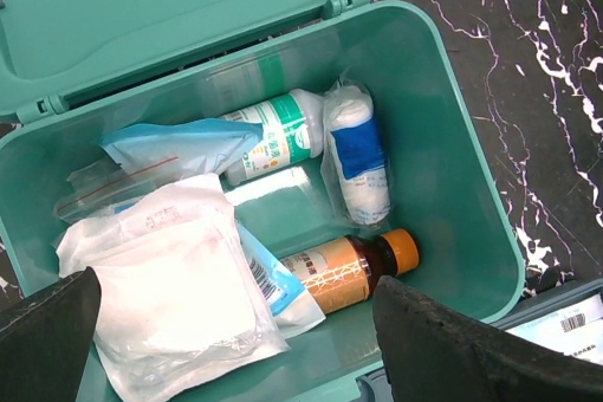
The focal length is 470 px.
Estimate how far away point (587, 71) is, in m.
0.349
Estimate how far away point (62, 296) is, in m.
0.120
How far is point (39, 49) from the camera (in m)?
0.235
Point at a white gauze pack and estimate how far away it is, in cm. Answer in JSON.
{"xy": [185, 318], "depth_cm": 23.0}
